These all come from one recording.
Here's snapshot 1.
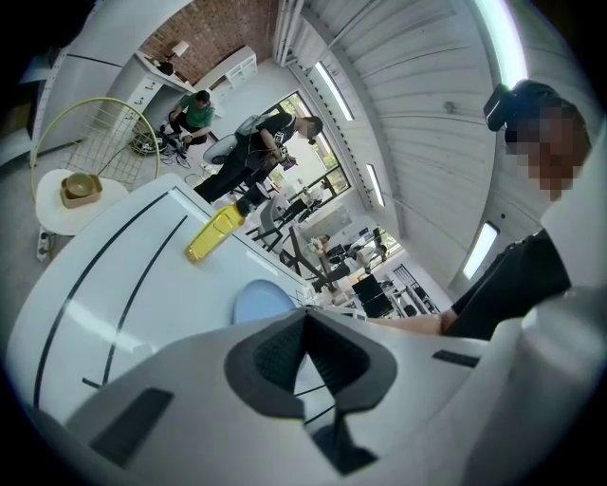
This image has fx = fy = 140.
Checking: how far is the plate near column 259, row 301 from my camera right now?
The depth is 0.35m.

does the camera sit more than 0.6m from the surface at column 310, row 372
No

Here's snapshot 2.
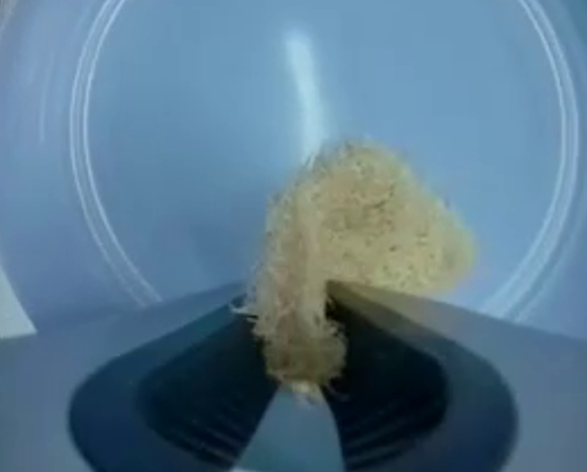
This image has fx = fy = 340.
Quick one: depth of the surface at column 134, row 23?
0.11m, roughly.

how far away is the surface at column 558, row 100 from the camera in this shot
Somewhere near 0.11m.

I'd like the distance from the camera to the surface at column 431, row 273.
Roughly 0.13m from the viewpoint.

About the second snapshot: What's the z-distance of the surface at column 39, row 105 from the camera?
0.11m, roughly.

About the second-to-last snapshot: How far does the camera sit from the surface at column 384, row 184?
Roughly 2.95m from the viewpoint.

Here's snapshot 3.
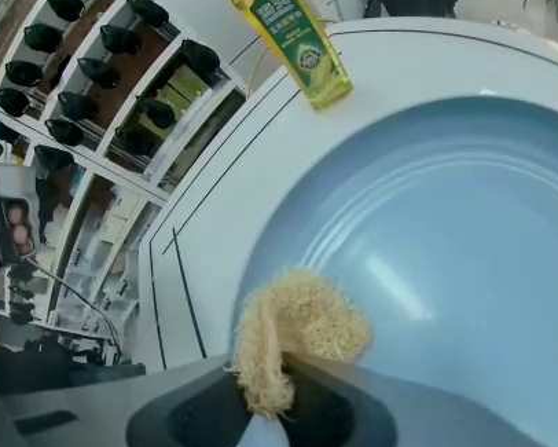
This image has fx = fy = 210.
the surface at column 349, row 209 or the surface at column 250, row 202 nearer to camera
The surface at column 349, row 209 is in front.

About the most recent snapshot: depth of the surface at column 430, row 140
It's 0.11m away.

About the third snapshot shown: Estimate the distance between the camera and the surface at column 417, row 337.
0.09m.

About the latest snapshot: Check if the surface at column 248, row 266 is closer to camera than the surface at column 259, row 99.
Yes

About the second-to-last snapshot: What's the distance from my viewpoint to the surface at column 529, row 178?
The surface at column 529, row 178 sits about 0.11m away.

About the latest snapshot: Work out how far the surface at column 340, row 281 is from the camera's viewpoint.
Approximately 0.12m.

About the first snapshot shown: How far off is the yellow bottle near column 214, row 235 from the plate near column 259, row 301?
Close to 0.21m.

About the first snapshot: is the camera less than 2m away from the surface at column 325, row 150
No

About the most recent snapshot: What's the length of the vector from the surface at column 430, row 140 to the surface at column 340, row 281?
The distance is about 0.10m.

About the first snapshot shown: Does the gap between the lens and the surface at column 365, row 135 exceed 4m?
No

